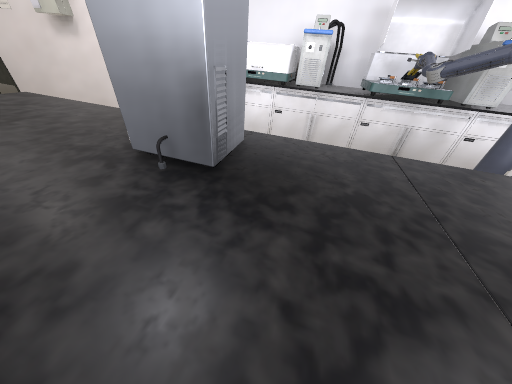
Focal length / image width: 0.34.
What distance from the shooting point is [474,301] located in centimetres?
25.3

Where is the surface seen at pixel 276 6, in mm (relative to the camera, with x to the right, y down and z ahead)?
(238, -2158, 2184)

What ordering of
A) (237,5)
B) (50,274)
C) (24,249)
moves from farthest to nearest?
(237,5), (24,249), (50,274)

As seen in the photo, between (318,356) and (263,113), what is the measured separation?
2227 mm

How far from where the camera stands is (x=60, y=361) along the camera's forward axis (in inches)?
6.91

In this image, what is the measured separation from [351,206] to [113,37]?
23.36 inches

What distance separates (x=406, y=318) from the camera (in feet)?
0.751

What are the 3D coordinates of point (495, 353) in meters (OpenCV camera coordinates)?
(0.263, 0.178, 0.206)

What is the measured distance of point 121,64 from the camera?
0.397 meters

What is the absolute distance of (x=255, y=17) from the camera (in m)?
2.293

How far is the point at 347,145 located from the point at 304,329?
7.177 ft

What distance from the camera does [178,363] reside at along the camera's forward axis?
0.592ft

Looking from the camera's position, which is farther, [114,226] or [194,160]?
[194,160]

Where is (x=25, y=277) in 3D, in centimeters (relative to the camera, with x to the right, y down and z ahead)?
(-28.8, 10.7, 23.5)

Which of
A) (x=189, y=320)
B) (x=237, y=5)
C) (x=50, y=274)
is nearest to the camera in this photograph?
(x=189, y=320)

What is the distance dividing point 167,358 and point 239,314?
0.078 metres

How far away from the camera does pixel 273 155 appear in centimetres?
58.9

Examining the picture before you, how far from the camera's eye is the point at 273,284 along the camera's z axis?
0.824 ft

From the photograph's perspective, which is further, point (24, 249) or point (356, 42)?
point (356, 42)

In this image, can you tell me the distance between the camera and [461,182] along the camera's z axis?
1.756 ft

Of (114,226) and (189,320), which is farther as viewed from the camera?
(114,226)

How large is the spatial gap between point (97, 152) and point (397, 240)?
0.739 metres

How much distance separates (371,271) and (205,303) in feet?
0.782
